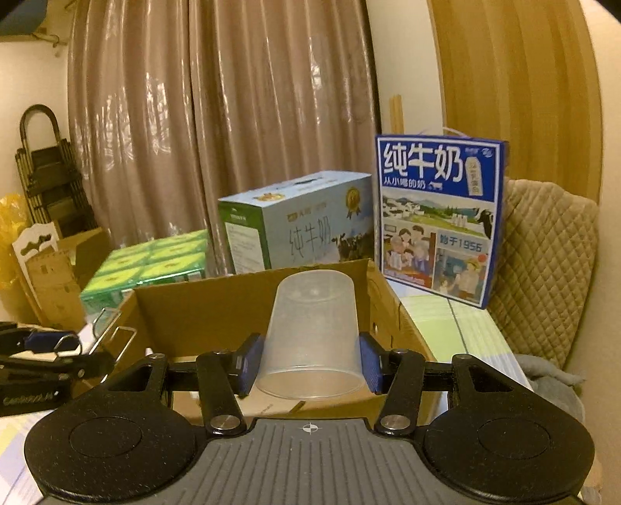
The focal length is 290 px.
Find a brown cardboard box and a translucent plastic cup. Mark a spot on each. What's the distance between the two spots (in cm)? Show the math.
Brown cardboard box: at (63, 270), depth ≈ 86.2 cm
Translucent plastic cup: at (311, 351), depth ≈ 11.5 cm
Difference across the image ≈ 100.1 cm
Depth difference = 86.2 - 11.5 = 74.7 cm
Total distance = sqrt(difference across the image^2 + depth difference^2) = sqrt(100.1^2 + 74.7^2) = 124.9 cm
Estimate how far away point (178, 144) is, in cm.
132.9
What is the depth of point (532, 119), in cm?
42.5
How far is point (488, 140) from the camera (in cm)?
33.2
